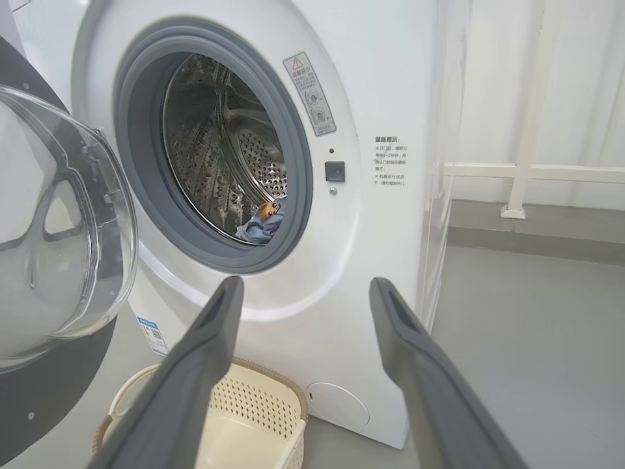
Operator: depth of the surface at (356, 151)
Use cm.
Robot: 33.6
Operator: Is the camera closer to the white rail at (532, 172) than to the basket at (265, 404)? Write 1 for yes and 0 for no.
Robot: 0
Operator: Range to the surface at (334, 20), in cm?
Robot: 28.6
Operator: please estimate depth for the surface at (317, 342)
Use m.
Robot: 0.461
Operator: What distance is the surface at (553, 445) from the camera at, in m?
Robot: 0.503
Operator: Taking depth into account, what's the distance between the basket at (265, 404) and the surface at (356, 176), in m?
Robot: 0.428
